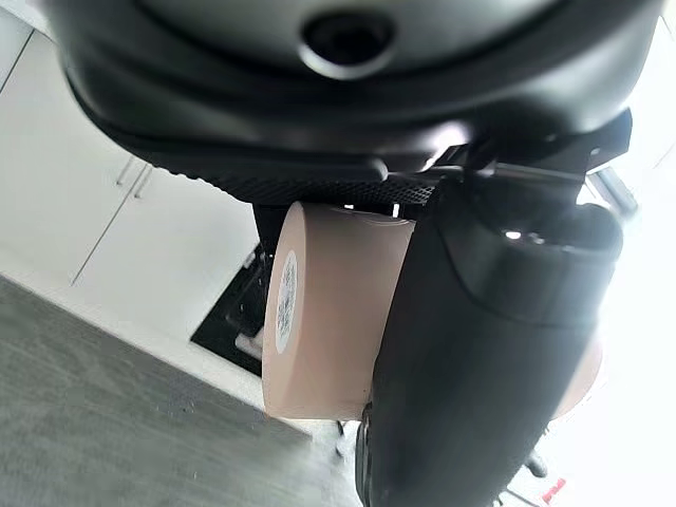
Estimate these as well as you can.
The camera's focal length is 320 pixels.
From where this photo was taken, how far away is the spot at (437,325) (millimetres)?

Maybe 65 mm.

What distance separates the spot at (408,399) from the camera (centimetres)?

About 7.1 cm from the camera.

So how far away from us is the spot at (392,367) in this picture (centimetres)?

Its depth is about 7.6 cm.

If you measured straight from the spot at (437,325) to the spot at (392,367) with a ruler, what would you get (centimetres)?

I'd say 1.8 cm.

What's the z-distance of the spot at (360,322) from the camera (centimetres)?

Roughly 8.2 cm.

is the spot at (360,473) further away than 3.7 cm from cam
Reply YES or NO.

YES

